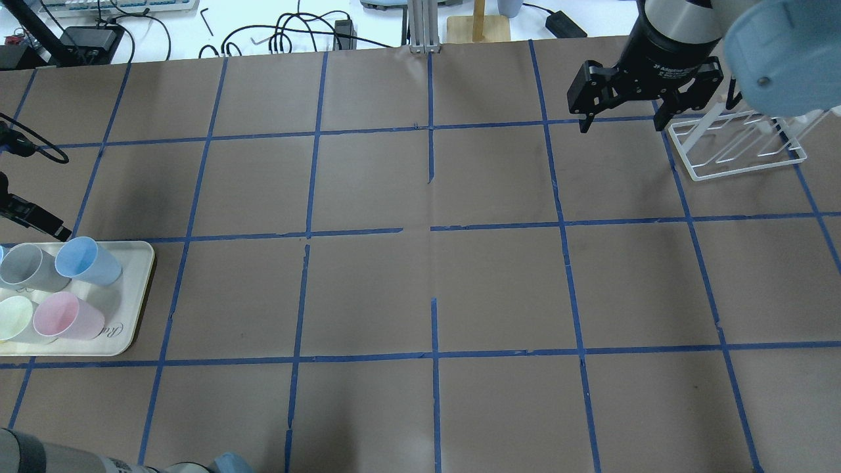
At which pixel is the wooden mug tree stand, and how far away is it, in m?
(478, 27), 1.146 m
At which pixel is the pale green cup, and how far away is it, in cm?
(16, 312), 80.6 cm
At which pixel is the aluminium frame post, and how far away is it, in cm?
(424, 34), 101.9 cm
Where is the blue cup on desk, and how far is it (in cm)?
(510, 8), 117.7 cm
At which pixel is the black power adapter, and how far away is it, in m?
(558, 23), 1.162 m
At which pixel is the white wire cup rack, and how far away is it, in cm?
(712, 146), 91.9 cm
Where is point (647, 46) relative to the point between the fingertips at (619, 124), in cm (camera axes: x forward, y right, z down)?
-15.2, -4.0, -3.4
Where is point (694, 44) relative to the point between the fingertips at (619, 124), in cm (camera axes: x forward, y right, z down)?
-17.1, -0.9, -2.8
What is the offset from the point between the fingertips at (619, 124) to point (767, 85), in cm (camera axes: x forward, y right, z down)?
-30.1, -4.2, 5.0
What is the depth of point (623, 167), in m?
0.91
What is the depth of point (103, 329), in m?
0.83
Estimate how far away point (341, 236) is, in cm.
88.7
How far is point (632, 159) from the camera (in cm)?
92.2
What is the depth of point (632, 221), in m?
0.87
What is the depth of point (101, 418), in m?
0.77
